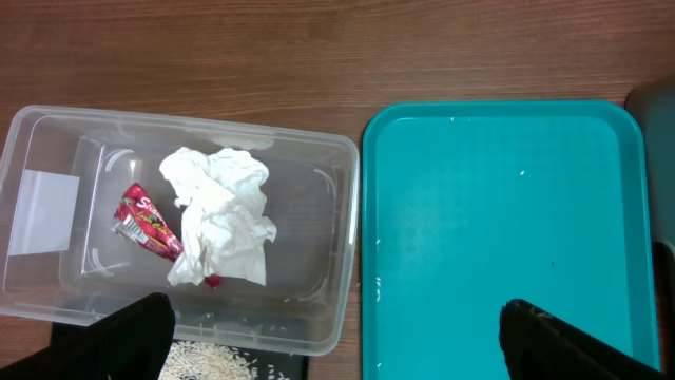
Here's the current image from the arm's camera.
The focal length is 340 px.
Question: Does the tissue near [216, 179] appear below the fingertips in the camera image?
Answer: no

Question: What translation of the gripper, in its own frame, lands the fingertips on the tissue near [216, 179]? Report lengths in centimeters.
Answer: left by 12.5 cm, down by 7.2 cm, forward by 24.9 cm

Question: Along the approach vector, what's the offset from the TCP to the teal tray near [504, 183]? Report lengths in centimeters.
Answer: 27.8 cm

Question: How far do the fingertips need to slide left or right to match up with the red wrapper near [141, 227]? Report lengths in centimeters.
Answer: left by 20.4 cm

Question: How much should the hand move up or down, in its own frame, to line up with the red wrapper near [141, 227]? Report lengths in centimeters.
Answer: down by 11.7 cm

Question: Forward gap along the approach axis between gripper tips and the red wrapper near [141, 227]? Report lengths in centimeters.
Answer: 22.9 cm

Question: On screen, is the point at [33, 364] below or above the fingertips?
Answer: below

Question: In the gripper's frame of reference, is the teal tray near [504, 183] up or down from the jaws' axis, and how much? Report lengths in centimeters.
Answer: down by 8.9 cm

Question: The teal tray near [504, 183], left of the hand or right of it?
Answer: right

